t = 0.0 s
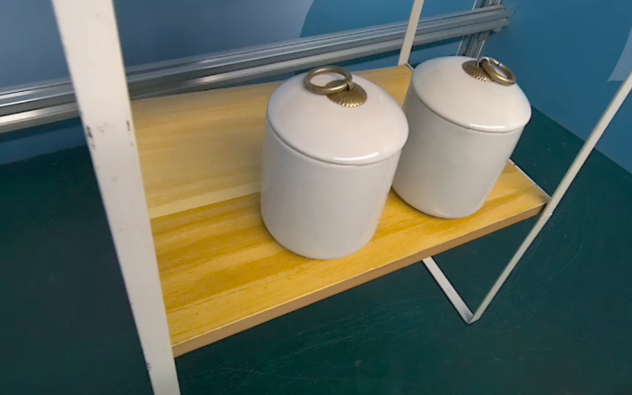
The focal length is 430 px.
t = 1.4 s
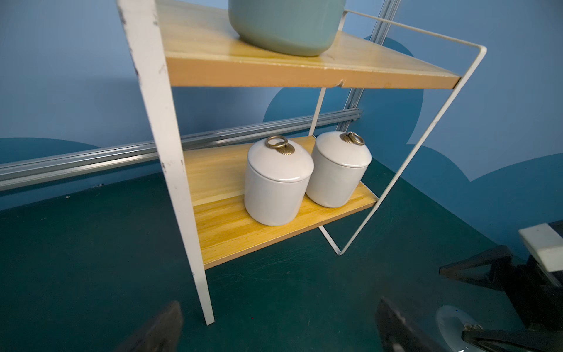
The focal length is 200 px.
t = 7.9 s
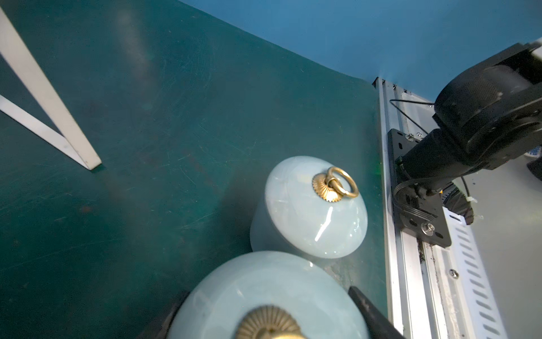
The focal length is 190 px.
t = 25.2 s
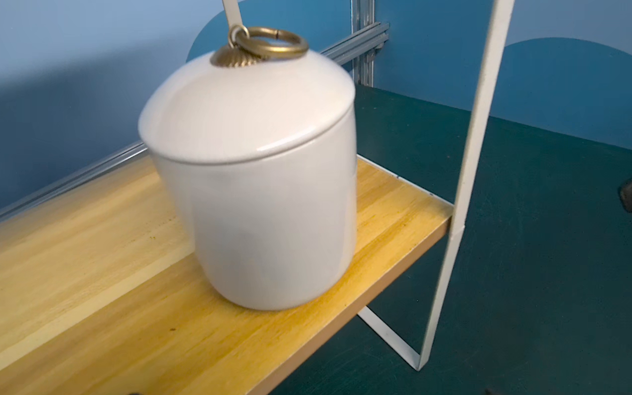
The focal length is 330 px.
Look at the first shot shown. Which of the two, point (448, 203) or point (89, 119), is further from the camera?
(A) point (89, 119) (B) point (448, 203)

B

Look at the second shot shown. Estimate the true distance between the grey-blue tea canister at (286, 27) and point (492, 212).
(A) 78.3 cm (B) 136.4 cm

A

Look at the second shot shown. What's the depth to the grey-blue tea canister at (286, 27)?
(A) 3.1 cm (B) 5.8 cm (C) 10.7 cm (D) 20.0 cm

C

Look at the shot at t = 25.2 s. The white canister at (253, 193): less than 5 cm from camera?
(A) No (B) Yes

A

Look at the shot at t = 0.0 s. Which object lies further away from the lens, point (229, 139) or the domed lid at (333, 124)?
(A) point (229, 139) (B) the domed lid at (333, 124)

A

